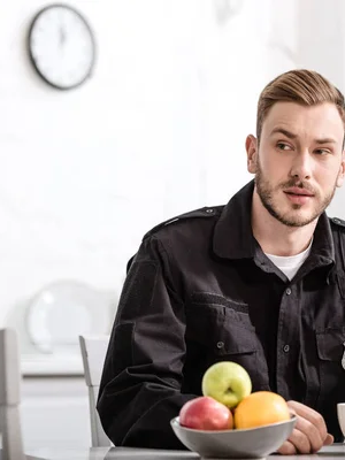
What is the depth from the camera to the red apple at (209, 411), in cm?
123.9
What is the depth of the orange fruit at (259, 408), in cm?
123.0
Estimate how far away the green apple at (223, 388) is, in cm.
126.2
